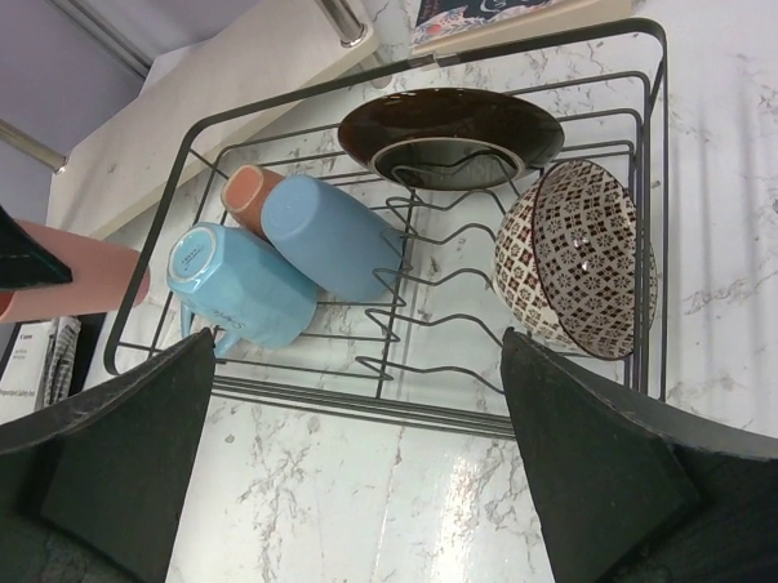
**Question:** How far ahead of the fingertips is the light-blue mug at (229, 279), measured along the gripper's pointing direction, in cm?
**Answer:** 15.6 cm

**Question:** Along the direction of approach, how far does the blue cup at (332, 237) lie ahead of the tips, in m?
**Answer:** 0.169 m

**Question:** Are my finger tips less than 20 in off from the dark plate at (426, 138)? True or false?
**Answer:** true

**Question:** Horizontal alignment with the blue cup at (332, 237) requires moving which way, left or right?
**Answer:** left

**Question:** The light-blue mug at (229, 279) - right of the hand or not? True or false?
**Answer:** false

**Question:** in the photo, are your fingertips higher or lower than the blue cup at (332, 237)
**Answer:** lower

